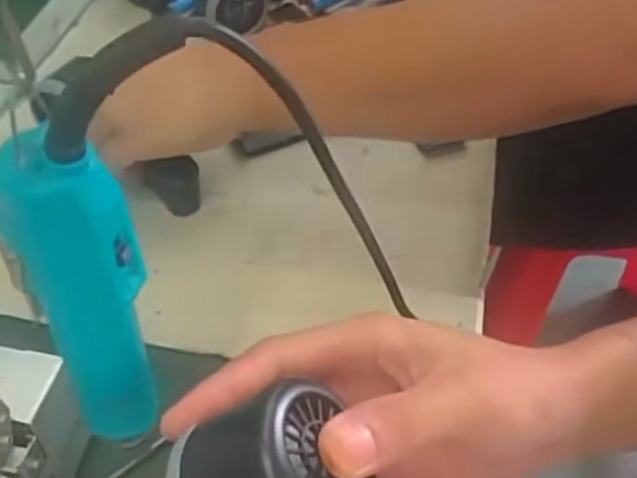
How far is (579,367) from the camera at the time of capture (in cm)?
31.8

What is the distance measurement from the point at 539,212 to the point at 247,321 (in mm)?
310

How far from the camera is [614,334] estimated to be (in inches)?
13.46

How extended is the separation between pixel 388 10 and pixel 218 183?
190 mm

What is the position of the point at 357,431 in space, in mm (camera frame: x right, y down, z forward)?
(13, 65, 242)

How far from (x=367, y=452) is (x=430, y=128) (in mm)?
233

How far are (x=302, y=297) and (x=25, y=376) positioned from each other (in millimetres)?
197

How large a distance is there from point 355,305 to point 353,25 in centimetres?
18.6

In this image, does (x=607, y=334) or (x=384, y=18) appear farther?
(x=384, y=18)

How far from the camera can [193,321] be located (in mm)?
475

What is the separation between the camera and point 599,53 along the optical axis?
384 millimetres

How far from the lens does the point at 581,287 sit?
1392mm

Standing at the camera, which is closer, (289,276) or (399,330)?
(399,330)

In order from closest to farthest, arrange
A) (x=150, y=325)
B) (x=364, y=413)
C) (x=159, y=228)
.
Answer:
(x=364, y=413) → (x=150, y=325) → (x=159, y=228)

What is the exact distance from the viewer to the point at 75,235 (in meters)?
0.233

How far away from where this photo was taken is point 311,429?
245mm

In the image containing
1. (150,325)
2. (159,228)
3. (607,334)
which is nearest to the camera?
(607,334)

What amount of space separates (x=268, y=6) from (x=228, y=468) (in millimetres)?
539

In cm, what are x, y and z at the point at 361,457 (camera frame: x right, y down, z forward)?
(1.4, 7.2, 23.7)

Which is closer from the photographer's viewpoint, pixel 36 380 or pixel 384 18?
pixel 36 380

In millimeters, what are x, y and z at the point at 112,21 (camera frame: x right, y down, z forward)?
(-199, -210, 697)

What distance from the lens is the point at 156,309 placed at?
46.9cm

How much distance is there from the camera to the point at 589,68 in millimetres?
388
